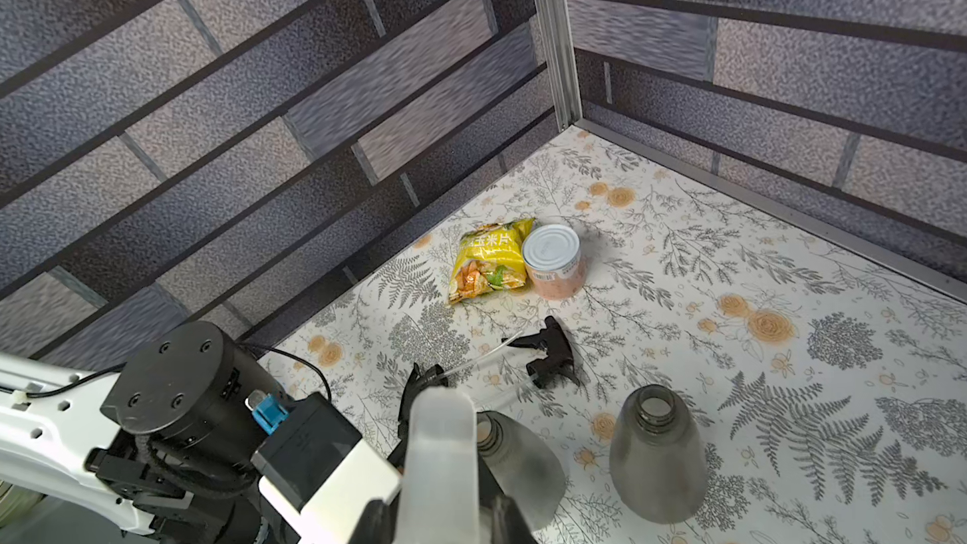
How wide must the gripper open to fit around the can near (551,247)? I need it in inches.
2.7 inches
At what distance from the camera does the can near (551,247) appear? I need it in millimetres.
576 millimetres
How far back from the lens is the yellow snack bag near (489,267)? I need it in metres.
0.620 metres
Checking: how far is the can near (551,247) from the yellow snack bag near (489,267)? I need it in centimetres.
9.0 centimetres
